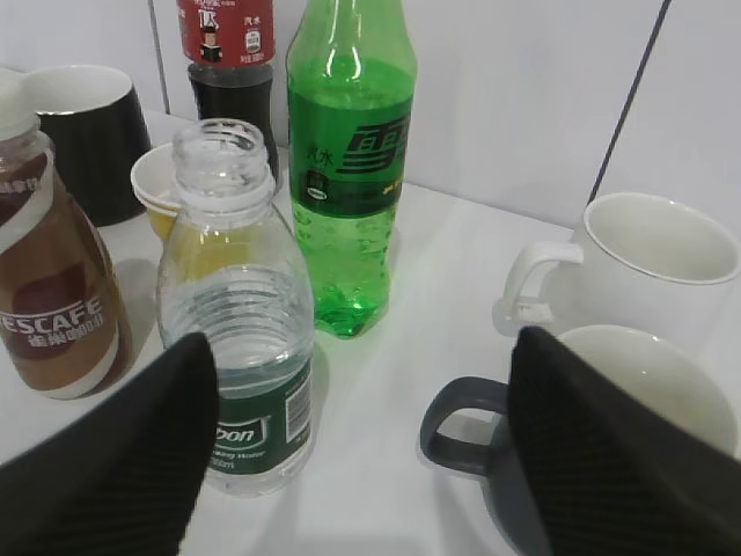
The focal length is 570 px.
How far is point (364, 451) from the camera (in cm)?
27.9
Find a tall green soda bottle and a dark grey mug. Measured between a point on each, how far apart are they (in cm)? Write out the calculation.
Tall green soda bottle: pixel (350, 162), depth ≈ 26.2 cm
Dark grey mug: pixel (505, 491), depth ≈ 23.9 cm
Offset in the image plane ≈ 15.6 cm
Depth offset = 26.2 - 23.9 = 2.3 cm
Straight-line distance = sqrt(offset in the image plane^2 + depth offset^2) = sqrt(15.6^2 + 2.3^2) = 15.8 cm
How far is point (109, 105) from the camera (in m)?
0.375
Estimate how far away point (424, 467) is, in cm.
27.5
